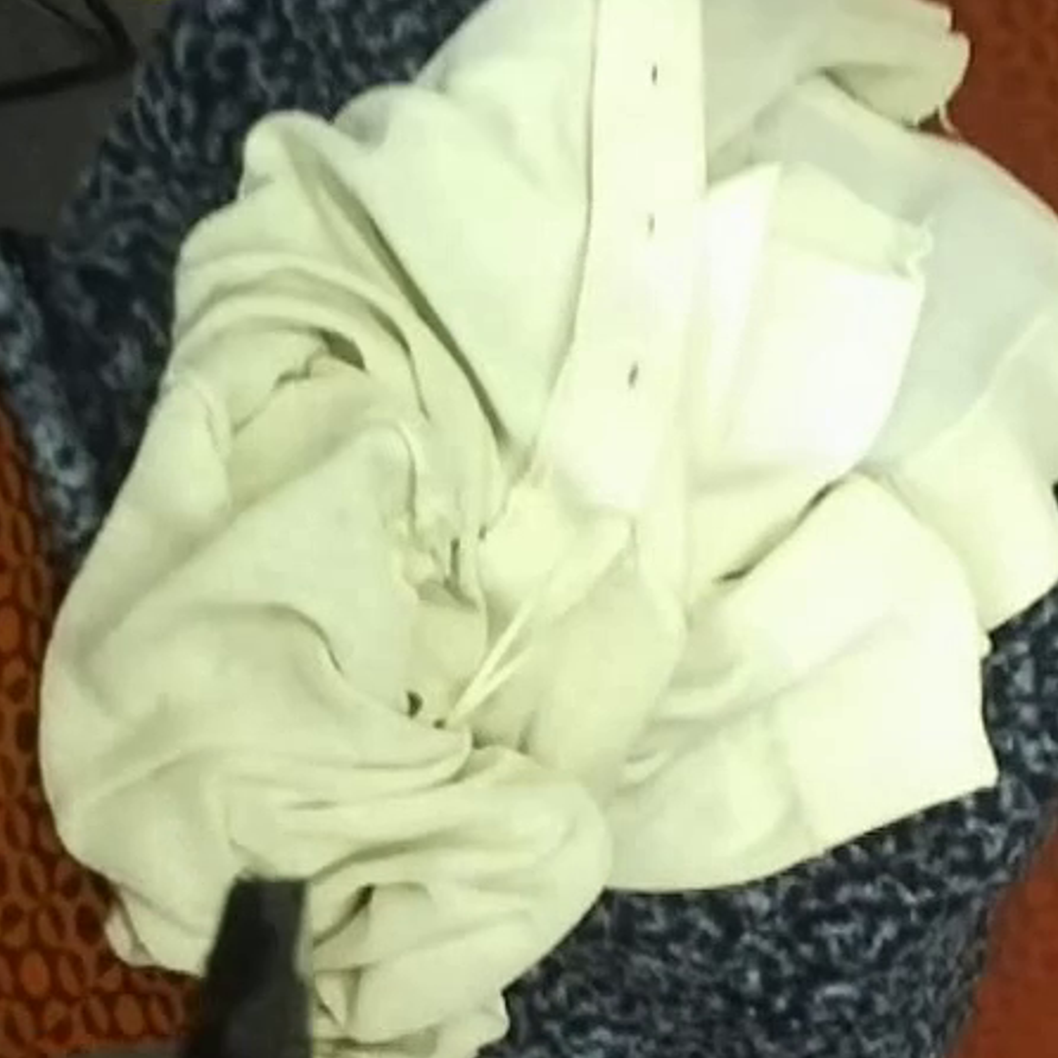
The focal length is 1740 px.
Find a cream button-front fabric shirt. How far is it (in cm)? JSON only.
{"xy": [653, 371], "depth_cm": 48.0}
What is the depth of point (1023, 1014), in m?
0.688
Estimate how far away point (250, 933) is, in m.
0.143
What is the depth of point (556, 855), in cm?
48.9
